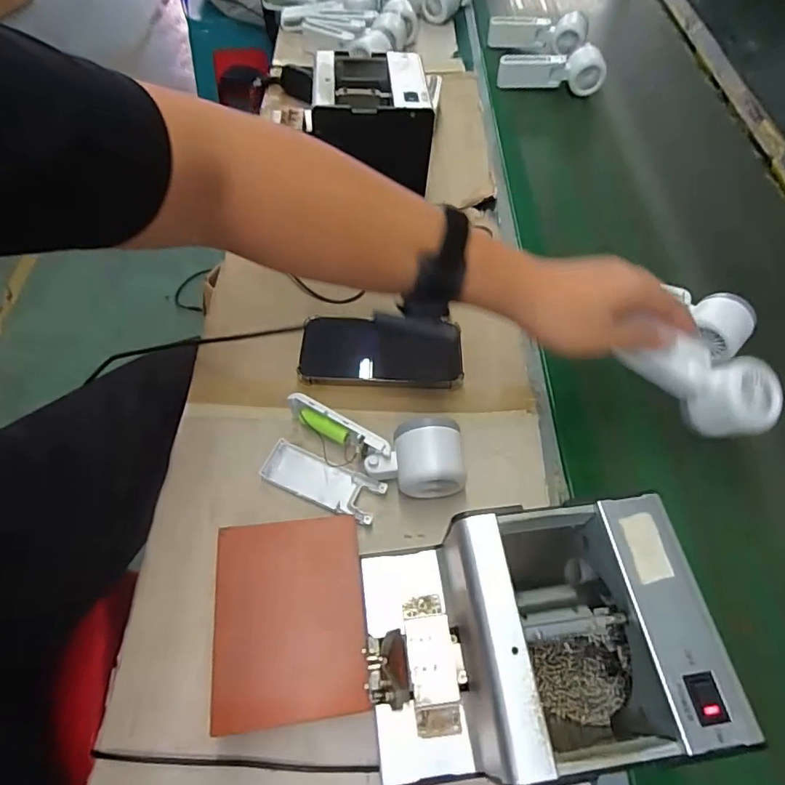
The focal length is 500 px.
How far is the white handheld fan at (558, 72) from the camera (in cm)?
80.6
